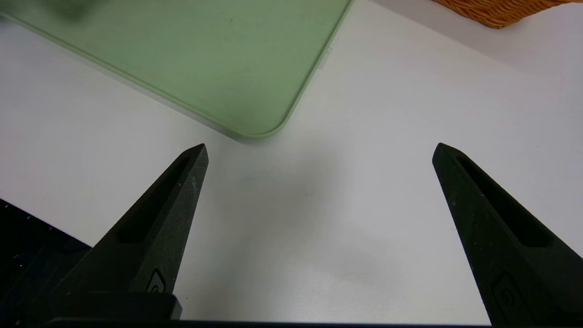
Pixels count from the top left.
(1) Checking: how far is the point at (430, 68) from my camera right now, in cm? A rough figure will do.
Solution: around 33 cm
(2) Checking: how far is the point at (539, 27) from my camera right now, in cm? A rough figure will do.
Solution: around 36 cm
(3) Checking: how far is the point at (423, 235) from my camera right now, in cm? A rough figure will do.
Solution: around 28 cm
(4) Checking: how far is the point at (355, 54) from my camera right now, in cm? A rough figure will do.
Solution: around 32 cm
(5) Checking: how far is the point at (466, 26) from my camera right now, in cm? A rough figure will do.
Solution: around 35 cm
